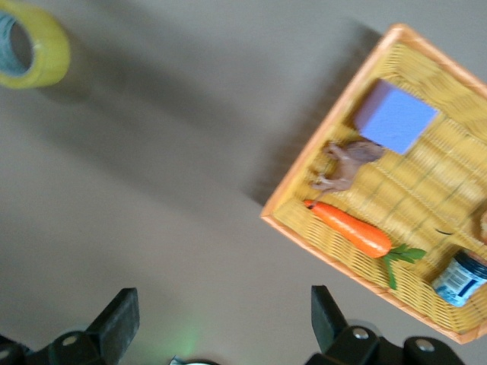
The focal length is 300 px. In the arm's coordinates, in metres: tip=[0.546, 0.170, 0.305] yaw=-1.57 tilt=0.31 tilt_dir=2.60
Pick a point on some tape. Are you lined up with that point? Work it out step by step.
Tape: at (46, 65)
Going straight down, the gripper lands at: (268, 149)
Offset right in the image ≈ -0.302 m
Offset up in the image ≈ 0.124 m
Image right, in the arm's axes = (cos(yaw), sin(yaw)) = (cos(-1.57), sin(-1.57)) = (0.001, -1.000)
Image up, in the arm's axes = (-sin(yaw), cos(yaw)) = (1.000, 0.001)
Move = offset right · image right + offset up · image up = -0.302 · (0.001, -1.000) + 0.124 · (1.000, 0.001) = (0.124, 0.302) m
Target = tip + move = (0.546, 0.170) + (0.124, 0.302) = (0.670, 0.472) m
Length of the move = √(0.124² + 0.302²) = 0.326 m
Lined up (within 0.02 m)? 0.326 ≥ 0.02, so no
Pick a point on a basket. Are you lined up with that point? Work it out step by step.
Basket: at (428, 190)
Going straight down, the gripper lands at: (268, 149)
Offset right in the image ≈ 0.237 m
Offset up in the image ≈ -0.055 m
Image right, in the arm's axes = (cos(yaw), sin(yaw)) = (cos(-1.57), sin(-1.57)) = (0.001, -1.000)
Image up, in the arm's axes = (-sin(yaw), cos(yaw)) = (1.000, 0.001)
Move = offset right · image right + offset up · image up = 0.237 · (0.001, -1.000) + (-0.055) · (1.000, 0.001) = (-0.055, -0.237) m
Target = tip + move = (0.546, 0.170) + (-0.055, -0.237) = (0.491, -0.067) m
Length of the move = √((-0.055)² + (-0.237)²) = 0.243 m
Lined up (within 0.02 m)? 0.243 ≥ 0.02, so no
